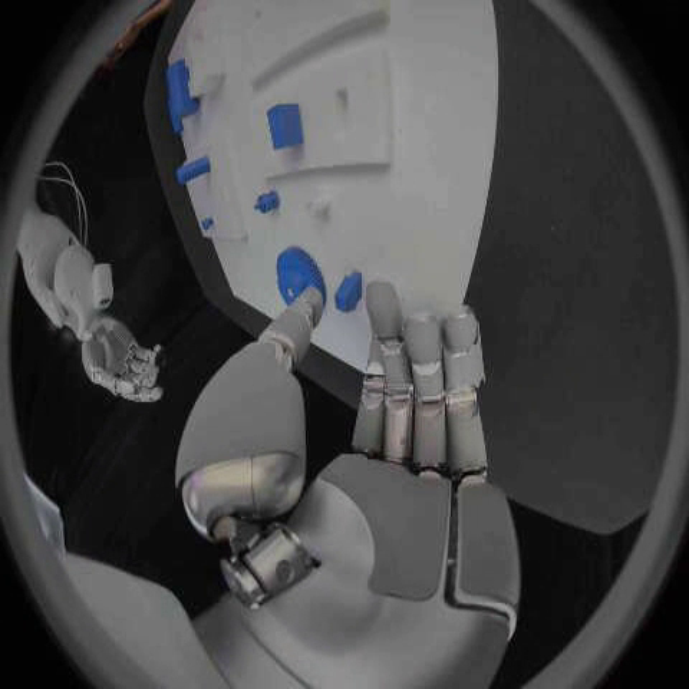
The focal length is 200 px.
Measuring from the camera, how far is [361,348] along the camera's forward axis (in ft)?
0.66

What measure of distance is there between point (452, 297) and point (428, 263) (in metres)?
0.02

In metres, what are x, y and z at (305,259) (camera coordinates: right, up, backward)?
(-0.037, 0.060, -0.163)

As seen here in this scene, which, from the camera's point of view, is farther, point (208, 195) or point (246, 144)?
point (208, 195)

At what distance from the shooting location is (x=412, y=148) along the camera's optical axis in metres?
0.08

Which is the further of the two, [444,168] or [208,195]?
[208,195]

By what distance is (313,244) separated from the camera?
0.16m

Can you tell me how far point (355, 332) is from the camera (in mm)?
194

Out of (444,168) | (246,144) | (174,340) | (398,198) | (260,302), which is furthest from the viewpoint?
(174,340)

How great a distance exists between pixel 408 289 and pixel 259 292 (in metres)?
0.24

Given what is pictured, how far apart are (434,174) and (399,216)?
0.098 ft

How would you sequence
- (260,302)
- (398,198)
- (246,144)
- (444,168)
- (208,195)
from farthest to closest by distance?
(260,302) → (208,195) → (246,144) → (398,198) → (444,168)

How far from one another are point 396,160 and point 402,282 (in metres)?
0.07

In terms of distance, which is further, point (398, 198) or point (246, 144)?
point (246, 144)

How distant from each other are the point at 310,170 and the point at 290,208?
0.04 meters

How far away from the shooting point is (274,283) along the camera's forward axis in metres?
0.24

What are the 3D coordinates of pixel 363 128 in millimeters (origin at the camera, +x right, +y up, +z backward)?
(9, 92, -79)

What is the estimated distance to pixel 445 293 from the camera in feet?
0.38

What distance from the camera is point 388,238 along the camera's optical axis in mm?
120

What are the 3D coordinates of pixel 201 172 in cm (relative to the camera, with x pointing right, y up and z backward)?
(-16.4, 15.5, -14.9)

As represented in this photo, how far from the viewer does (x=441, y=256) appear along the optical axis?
10.6 cm

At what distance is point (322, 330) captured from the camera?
22.8cm

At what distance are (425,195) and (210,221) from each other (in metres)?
0.28
